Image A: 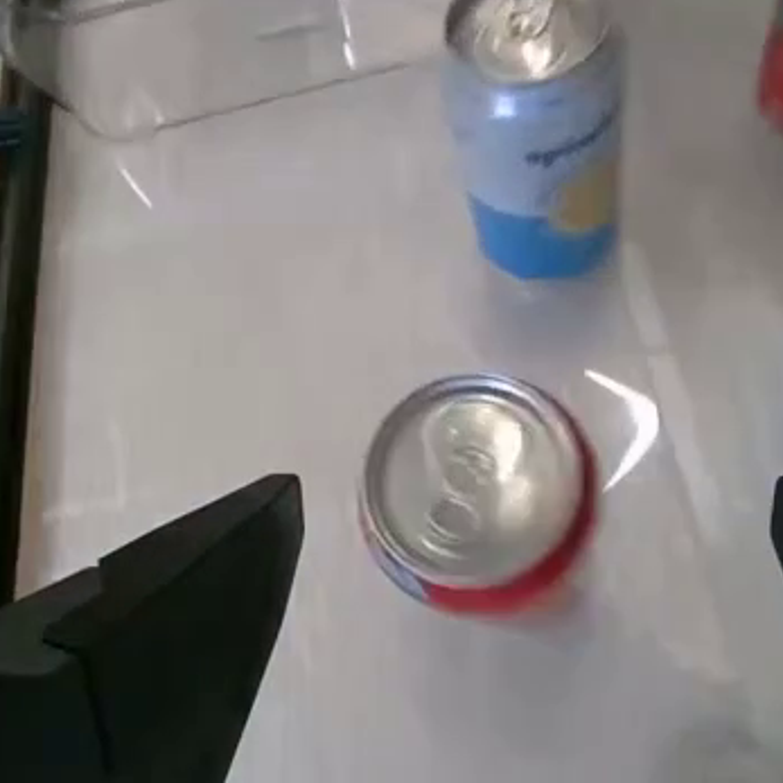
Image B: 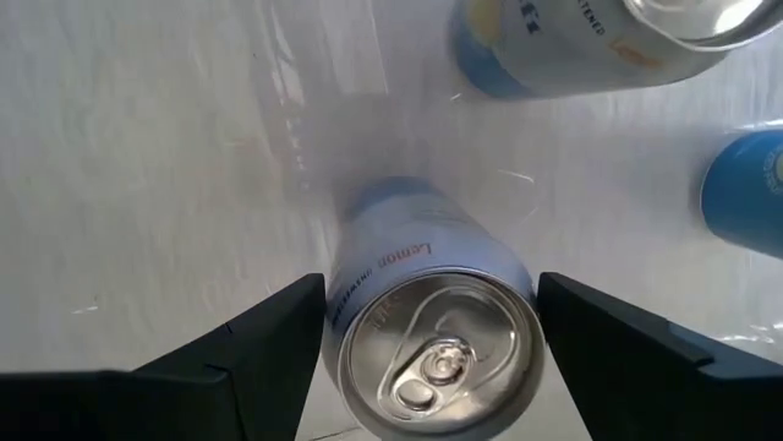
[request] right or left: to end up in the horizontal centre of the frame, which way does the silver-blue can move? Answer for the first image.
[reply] left
